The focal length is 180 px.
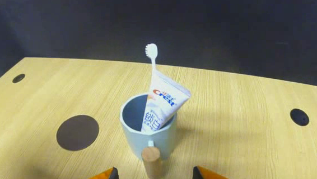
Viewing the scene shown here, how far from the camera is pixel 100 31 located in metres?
0.439

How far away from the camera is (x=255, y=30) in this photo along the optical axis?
0.324m

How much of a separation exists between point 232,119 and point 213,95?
0.077 meters

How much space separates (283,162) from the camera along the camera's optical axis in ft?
0.761

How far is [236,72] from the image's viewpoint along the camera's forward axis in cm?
42.2

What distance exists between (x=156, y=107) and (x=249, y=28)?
287mm

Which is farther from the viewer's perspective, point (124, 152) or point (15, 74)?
point (15, 74)

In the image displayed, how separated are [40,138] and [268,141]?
1.486 feet

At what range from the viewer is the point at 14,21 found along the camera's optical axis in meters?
0.469

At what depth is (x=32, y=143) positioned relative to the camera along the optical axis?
0.972 feet

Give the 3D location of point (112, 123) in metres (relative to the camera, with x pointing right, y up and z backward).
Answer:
(-0.091, -0.076, -0.340)

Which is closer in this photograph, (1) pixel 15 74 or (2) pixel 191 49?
(2) pixel 191 49

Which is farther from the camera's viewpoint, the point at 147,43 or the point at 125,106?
the point at 147,43

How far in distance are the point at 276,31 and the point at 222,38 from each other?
127mm

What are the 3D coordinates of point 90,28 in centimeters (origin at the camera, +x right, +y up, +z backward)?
(-18.2, 18.8, -43.7)

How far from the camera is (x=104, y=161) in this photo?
272 mm

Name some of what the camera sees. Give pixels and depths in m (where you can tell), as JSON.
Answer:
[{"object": "toothbrush", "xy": [151, 56]}, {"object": "pale blue cup", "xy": [136, 140], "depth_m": 0.226}, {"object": "toothpaste", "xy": [162, 107], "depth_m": 0.192}, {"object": "dark round coaster", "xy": [77, 132], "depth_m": 0.324}, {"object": "wooden desk", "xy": [250, 145], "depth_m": 0.271}]

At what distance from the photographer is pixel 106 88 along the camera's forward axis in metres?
0.427
